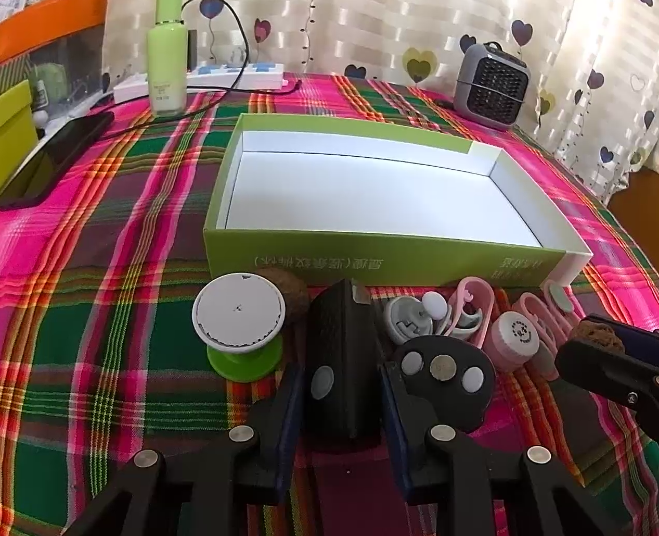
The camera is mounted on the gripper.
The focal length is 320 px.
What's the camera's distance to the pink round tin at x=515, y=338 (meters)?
0.132 m.
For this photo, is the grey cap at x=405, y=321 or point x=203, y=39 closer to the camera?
The grey cap at x=405, y=321.
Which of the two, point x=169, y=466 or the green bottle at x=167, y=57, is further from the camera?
The green bottle at x=167, y=57.
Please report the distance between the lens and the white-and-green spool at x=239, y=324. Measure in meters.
0.107 m.
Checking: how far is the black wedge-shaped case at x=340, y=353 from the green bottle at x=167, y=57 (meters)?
0.345 m.
